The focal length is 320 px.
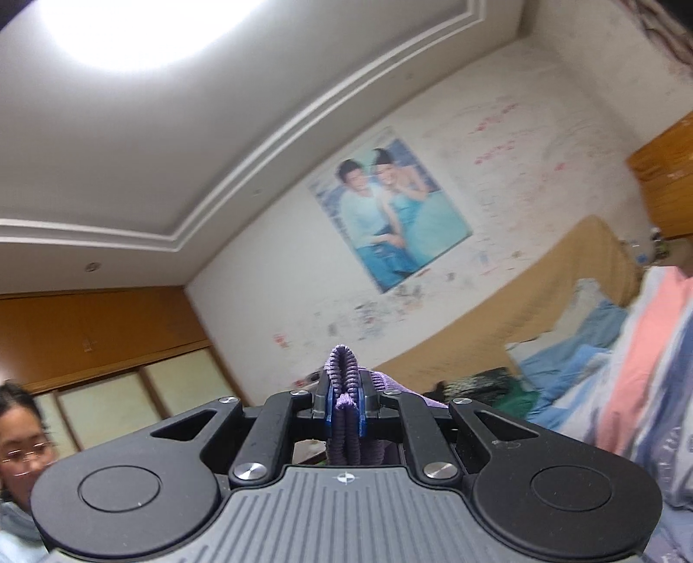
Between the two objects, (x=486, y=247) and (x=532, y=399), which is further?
(x=486, y=247)

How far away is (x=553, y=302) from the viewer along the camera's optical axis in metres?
1.600

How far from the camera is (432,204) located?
6.707 feet

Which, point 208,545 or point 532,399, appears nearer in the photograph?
point 208,545

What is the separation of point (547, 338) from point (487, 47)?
2.319 m

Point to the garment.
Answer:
[344,364]

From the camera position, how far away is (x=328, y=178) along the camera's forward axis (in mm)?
2252

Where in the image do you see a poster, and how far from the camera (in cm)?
(390, 207), 212.9 cm

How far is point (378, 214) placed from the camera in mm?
2155

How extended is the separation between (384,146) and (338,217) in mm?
635

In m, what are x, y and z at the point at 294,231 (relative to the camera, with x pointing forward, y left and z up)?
(2.341, 0.389, 0.523)

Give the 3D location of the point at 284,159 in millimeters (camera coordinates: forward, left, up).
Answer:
(2041, 426, 983)

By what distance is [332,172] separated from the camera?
2.242 m

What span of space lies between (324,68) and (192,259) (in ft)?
5.782

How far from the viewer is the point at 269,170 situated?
6.745 feet

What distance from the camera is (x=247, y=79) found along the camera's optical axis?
139.3cm

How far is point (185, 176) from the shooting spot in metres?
1.754

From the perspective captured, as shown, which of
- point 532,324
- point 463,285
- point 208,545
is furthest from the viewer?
point 463,285

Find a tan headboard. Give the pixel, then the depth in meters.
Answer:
[541,294], 1.653 meters

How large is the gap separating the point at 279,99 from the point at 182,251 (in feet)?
4.337
